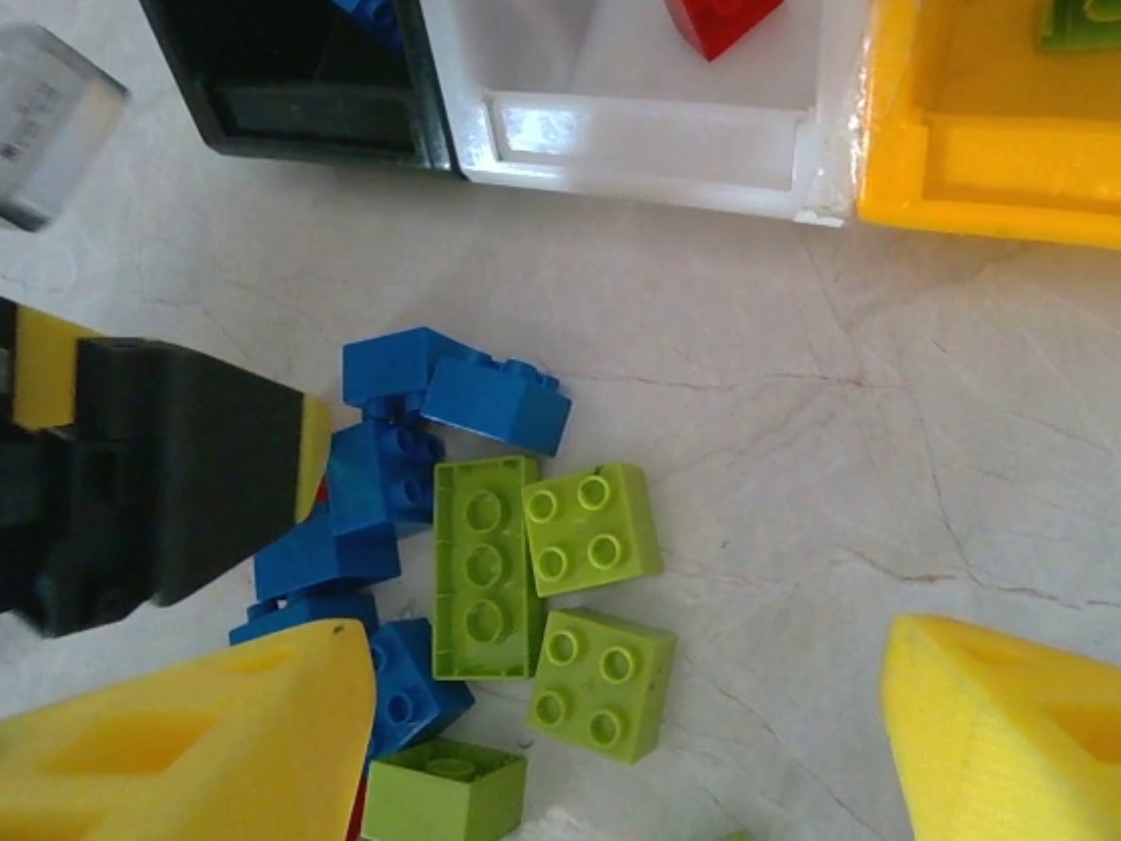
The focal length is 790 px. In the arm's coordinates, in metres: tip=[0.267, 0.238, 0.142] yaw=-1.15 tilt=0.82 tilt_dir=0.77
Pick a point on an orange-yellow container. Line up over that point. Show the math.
Orange-yellow container: pixel (1117, 149)
Going straight down, the gripper lands at: (791, 625)
Gap right in the image ≈ 0.084 m
Gap up in the image ≈ 0.098 m
Image right, in the arm's axes = (cos(yaw), sin(yaw)) = (cos(-1.15), sin(-1.15)) = (0.408, -0.913)
Image up, in the arm's axes = (-sin(yaw), cos(yaw)) = (0.913, 0.408)
Move = gap right * image right + gap up * image up = 0.084 * (0.408, -0.913) + 0.098 * (0.913, 0.408) = (0.124, -0.037) m
Target = tip + move = (0.267, 0.238) + (0.124, -0.037) = (0.391, 0.201) m
Length of the move = sqrt(0.124^2 + (-0.037)^2) = 0.129 m
Lined up before the move (within 0.02 m)? 0.129 >= 0.02, so no
